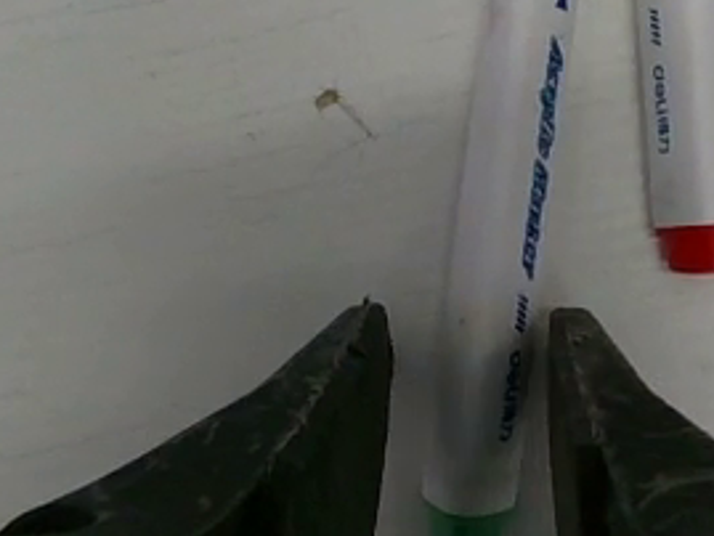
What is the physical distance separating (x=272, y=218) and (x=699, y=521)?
0.10 m

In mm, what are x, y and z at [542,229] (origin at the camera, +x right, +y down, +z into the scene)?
(27, -6, 147)

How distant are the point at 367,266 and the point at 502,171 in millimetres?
25

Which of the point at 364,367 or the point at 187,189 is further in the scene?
the point at 187,189

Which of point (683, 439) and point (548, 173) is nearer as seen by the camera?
point (683, 439)

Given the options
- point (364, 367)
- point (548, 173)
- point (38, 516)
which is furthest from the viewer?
point (548, 173)

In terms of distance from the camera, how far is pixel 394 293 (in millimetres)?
154

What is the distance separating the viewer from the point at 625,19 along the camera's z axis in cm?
14.6

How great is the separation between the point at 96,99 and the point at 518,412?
0.08 metres

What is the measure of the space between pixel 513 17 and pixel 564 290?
0.130 ft

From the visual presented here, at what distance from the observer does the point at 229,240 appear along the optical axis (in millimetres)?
158

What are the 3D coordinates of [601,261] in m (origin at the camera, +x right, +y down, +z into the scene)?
(0.035, -0.001, 0.148)

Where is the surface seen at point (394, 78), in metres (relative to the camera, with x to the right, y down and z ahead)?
(0.006, -0.028, 0.152)

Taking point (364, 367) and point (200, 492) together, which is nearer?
point (200, 492)

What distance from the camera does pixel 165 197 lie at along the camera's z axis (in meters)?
0.16

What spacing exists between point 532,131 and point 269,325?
1.89 inches

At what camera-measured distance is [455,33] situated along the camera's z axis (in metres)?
0.15

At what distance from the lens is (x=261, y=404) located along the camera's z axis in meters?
0.11

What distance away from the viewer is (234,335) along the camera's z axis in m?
0.16

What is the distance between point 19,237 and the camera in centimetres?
16.4

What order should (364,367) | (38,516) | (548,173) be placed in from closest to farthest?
(38,516) → (364,367) → (548,173)

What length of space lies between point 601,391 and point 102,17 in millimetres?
97

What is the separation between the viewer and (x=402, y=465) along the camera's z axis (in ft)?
0.51
